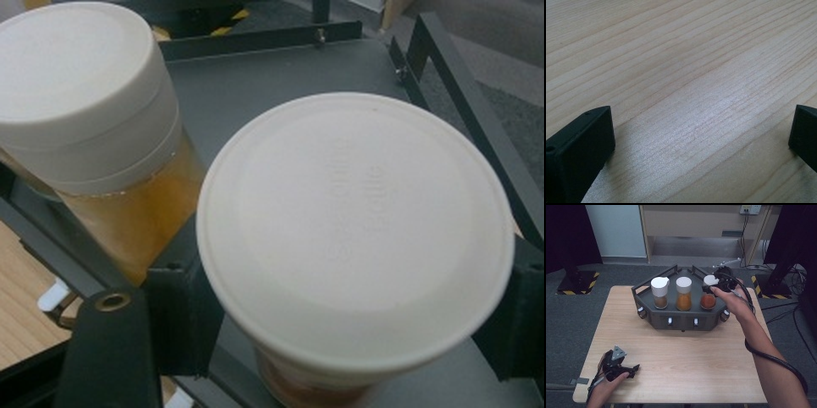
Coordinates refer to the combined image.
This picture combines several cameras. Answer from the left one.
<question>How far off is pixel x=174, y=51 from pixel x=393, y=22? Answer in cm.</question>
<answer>145.0 centimeters</answer>
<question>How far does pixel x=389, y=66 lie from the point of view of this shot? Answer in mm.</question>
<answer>280 millimeters</answer>
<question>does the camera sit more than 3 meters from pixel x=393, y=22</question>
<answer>no</answer>
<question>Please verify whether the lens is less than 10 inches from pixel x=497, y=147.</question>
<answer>yes</answer>
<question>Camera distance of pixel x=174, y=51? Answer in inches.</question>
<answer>11.7 inches</answer>
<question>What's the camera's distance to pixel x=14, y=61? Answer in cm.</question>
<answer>10.5 centimeters</answer>
